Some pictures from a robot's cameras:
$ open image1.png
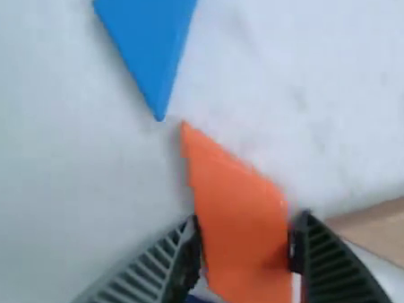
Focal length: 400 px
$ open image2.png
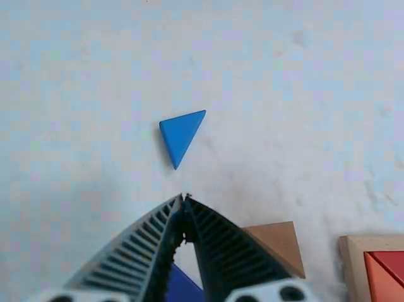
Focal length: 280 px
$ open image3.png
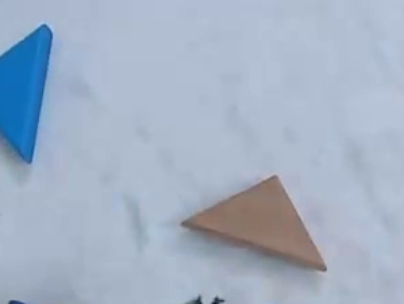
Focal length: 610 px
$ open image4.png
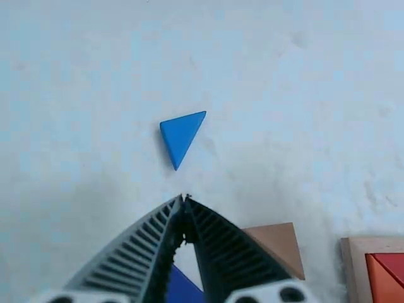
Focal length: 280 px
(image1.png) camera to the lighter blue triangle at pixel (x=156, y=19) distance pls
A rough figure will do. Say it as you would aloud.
Nine centimetres
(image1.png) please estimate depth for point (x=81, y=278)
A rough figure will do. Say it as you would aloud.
Twelve centimetres
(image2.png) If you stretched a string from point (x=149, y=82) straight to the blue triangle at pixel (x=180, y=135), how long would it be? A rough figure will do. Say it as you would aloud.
Five centimetres
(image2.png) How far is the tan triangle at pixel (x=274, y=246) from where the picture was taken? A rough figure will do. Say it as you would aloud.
Seventeen centimetres
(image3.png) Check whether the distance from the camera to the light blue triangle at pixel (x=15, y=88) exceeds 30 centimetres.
No
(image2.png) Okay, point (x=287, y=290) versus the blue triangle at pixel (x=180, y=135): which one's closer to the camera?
Point (x=287, y=290)
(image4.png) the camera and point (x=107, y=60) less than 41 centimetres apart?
Yes
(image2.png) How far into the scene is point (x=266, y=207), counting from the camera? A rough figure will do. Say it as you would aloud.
Eighteen centimetres
